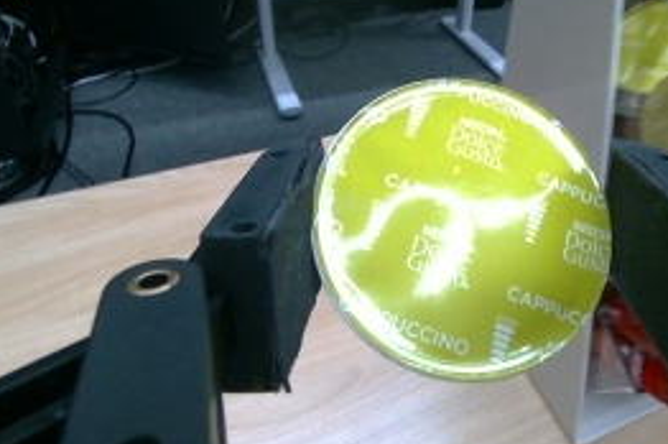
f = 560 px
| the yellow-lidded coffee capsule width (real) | 46 millimeters |
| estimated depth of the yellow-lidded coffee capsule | 82 millimeters |
